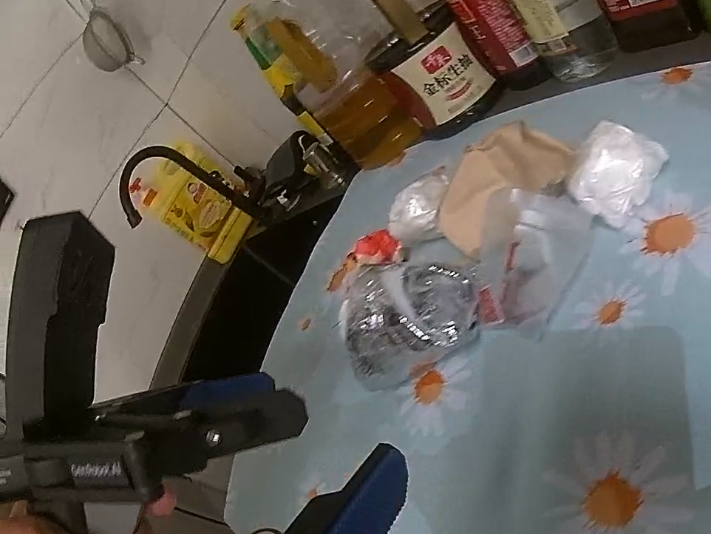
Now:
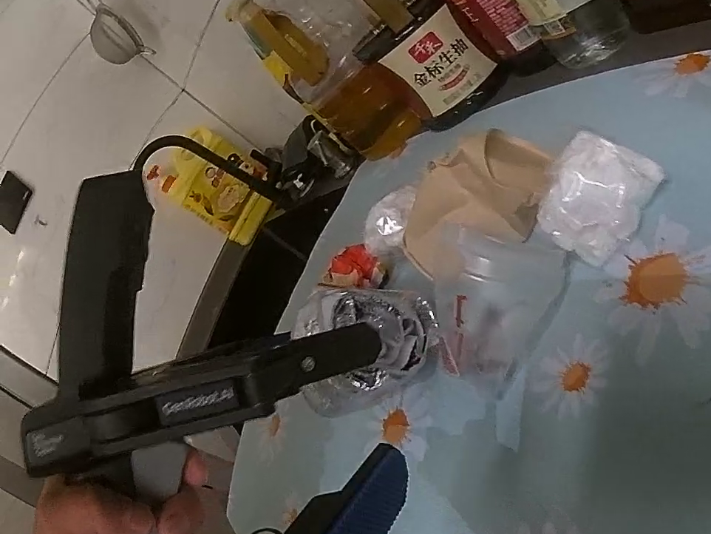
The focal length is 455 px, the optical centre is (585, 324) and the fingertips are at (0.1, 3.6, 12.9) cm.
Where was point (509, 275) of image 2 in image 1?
[556, 227]
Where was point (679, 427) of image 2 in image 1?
[706, 335]
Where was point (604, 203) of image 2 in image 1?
[627, 173]
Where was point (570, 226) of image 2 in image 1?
[599, 193]
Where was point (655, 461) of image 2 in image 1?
[690, 364]
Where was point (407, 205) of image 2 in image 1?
[434, 189]
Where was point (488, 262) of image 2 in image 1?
[541, 215]
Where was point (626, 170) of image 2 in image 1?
[642, 149]
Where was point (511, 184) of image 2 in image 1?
[542, 164]
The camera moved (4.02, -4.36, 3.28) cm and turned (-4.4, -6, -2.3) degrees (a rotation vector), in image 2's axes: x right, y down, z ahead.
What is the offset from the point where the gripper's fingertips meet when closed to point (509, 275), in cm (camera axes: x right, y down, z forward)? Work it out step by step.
In image 1: (556, 227)
Lens distortion: small
With the camera's turn undone = (556, 227) rotated by (4.4, 6, 2.3) degrees = (608, 190)
Disparity in x = 608 - 509 = 99 px
Pixels from centre = 608 - 585 = 23 px
Depth = (focal length * move right - pixels from centre * move ahead) / disparity = (455 * 4.02 - 23 * 3.28) / 99 = (1829.1 - 75.44) / 99 = 1753.66 / 99 = 17.7 cm
Right of the camera = (x - centre x) * depth / focal length = (509 - 585) * 17.7 / 455 = -3.0 cm
Down from the camera = (y - centre y) * depth / focal length = (275 - 324) * 17.7 / 455 = -1.9 cm
Offset = (right, down, depth) - fingertips = (-3.0, -1.9, 17.7) - (0.1, 3.6, 12.9) = (-3.1, -5.5, 4.8) cm
Is that point where the fingertips would close? no
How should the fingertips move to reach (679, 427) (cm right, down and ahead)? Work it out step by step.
In image 1: (706, 335)
Lens distortion: small
With the camera's turn undone = (706, 335) rotated by (4.4, 6, 2.3) degrees = (759, 306)
Disparity in y = 306 - 427 = -121 px
Pixels from centre = 306 - 324 = -18 px
Depth = (focal length * move down - pixels from centre * move ahead) / disparity = (455 * (-4.36) - (-18) * 3.28) / (-121) = (-1983.8 - (-59.04)) / (-121) = -1924.76 / (-121) = 15.9 cm
Right of the camera ≈ 3.4 cm
Down from the camera ≈ 3.7 cm
Offset = (right, down, depth) - fingertips = (3.4, 3.7, 15.9) - (0.1, 3.6, 12.9) = (3.3, 0.1, 3.0) cm
Is that point where the fingertips would close? no
